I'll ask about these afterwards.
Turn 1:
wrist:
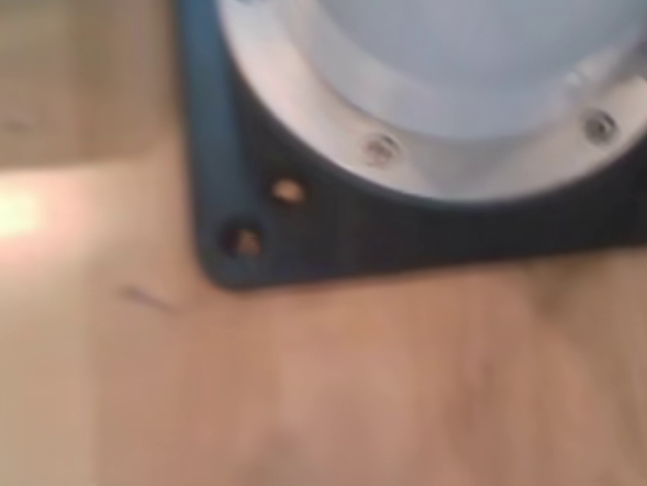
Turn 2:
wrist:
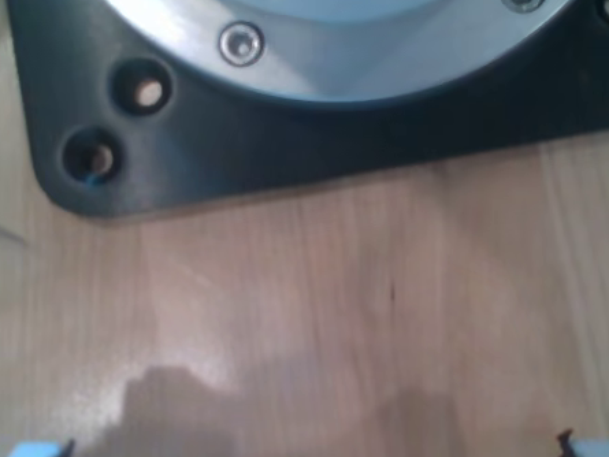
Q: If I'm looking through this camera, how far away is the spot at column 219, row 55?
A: Around 155 millimetres.
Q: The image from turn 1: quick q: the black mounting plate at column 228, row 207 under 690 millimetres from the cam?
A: Yes.
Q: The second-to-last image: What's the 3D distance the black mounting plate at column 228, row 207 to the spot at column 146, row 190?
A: Around 22 millimetres.
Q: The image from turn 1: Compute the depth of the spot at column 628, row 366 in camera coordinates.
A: Around 282 millimetres.
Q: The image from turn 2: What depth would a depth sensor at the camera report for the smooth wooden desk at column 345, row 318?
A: Around 173 millimetres.
